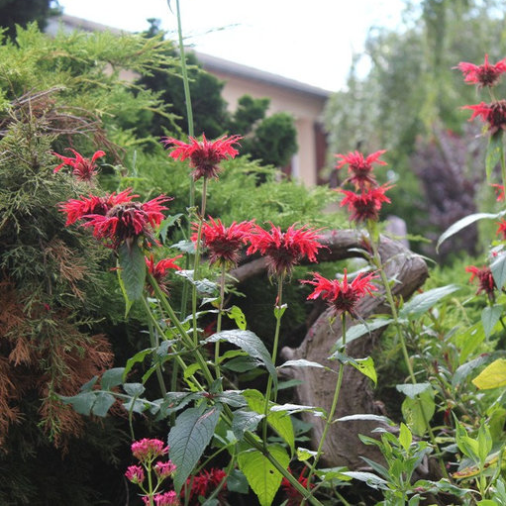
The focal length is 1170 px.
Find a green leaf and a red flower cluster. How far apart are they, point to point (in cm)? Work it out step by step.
Green leaf: at (190, 440), depth: about 126.1 cm
Red flower cluster: at (117, 217), depth: about 124.0 cm
Difference in the image plane: about 25.0 cm
Depth difference = 126.1 - 124.0 = 2.1 cm
Distance = sqrt(difference in the image plane^2 + depth difference^2) = sqrt(25.0^2 + 2.1^2) = 25.1 cm
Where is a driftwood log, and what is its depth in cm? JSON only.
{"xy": [360, 348], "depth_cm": 180.5}
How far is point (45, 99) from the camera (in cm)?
164.8
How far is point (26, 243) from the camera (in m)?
1.505
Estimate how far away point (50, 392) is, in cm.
142.9
